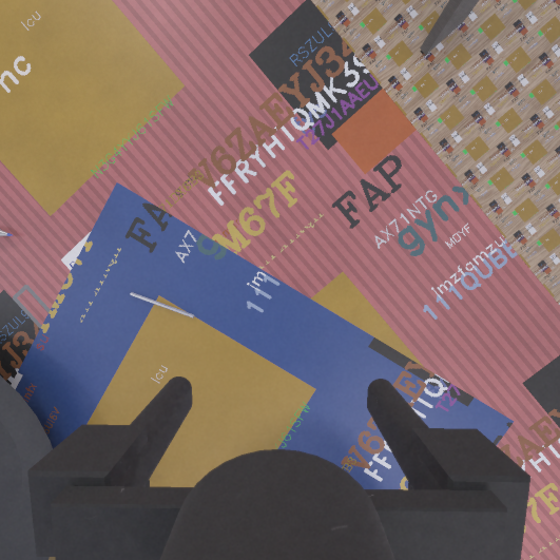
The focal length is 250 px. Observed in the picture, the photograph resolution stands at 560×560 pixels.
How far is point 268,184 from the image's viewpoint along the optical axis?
0.679ft

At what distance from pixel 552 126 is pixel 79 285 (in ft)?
5.341

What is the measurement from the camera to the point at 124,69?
205 mm

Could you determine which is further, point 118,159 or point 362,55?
point 362,55

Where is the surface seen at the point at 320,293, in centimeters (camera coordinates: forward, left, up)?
(21.2, -3.4, -1.2)

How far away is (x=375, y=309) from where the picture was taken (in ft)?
0.692

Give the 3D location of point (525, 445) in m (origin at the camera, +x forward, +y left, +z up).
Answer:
(0.215, -0.215, -0.145)

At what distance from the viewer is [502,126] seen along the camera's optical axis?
1.010 m

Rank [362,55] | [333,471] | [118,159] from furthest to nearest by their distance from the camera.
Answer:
[362,55] → [118,159] → [333,471]

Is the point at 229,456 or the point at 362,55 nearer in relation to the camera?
the point at 229,456

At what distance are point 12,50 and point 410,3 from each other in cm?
141.2

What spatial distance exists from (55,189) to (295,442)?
0.305 metres

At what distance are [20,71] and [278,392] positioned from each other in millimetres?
348

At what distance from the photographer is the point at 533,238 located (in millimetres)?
1036

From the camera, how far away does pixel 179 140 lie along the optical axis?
0.679 ft

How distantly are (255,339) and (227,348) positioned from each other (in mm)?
27

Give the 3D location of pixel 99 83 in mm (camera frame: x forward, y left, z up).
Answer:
(206, 149, 162)

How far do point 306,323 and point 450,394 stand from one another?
0.140 m

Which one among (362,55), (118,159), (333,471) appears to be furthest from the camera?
(362,55)

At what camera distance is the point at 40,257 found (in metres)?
0.218

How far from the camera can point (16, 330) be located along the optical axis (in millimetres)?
223

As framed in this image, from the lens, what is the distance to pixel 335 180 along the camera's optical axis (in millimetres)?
205
